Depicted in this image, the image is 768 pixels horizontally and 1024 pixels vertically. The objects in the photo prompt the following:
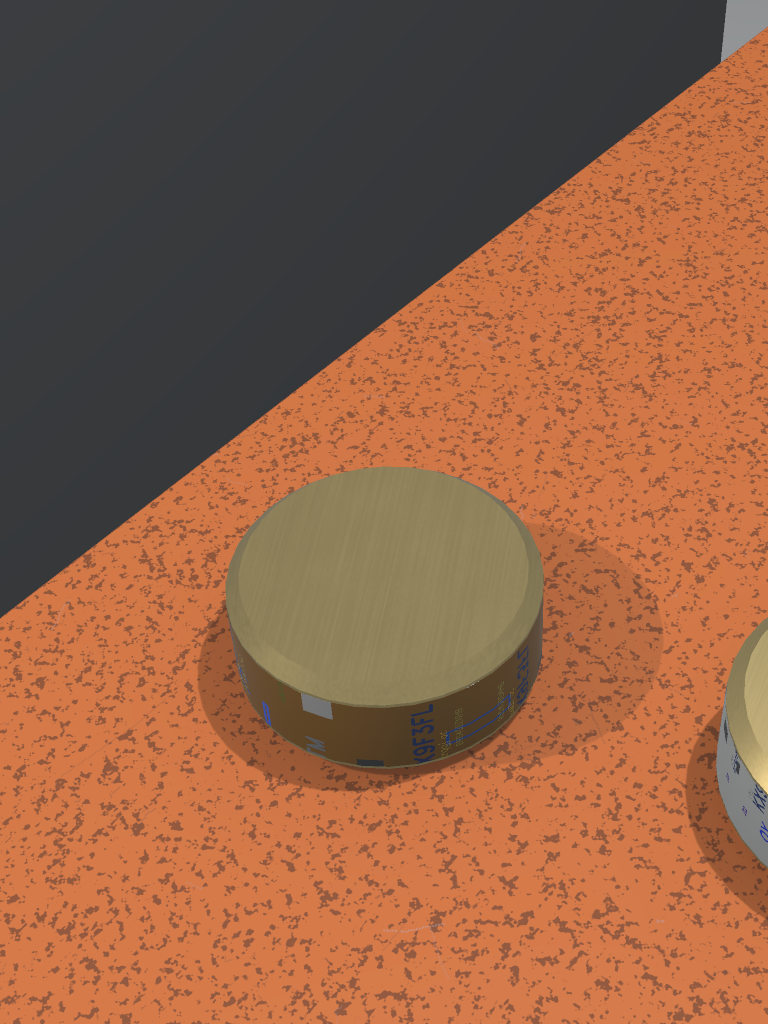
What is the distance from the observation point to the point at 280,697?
16.90 inches

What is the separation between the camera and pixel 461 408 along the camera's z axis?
536 millimetres

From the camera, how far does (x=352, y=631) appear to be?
0.43 metres

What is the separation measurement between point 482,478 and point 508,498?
0.01 metres

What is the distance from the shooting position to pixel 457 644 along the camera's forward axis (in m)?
0.42

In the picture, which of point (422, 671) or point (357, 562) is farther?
point (357, 562)

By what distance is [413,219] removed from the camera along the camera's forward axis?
1.03 m

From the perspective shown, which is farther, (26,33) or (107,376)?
(107,376)

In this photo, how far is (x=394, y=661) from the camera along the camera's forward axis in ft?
1.38

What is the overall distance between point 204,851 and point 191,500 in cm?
12.7

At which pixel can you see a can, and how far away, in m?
[386,616], 0.431 m

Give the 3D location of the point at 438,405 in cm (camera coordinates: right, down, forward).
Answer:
(1.8, -3.4, 53.8)

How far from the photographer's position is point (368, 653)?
42.3cm

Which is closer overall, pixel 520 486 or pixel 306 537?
pixel 306 537

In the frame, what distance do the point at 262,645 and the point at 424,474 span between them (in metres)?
0.07

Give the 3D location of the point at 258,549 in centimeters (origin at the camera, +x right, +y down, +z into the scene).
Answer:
(-3.4, 1.0, 45.0)

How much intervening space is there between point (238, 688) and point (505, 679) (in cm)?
7.8

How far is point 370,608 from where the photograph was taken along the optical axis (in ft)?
1.42
